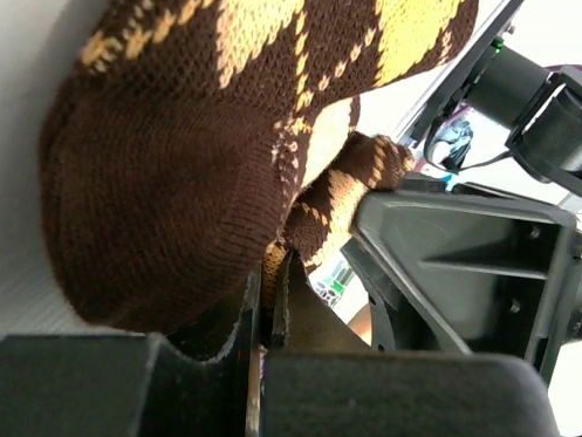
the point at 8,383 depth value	3.2 cm
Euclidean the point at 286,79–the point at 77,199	4.5 cm
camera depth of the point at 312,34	8.6 cm
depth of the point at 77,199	6.7 cm
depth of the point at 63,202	6.5 cm
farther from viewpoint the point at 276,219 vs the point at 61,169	the point at 276,219
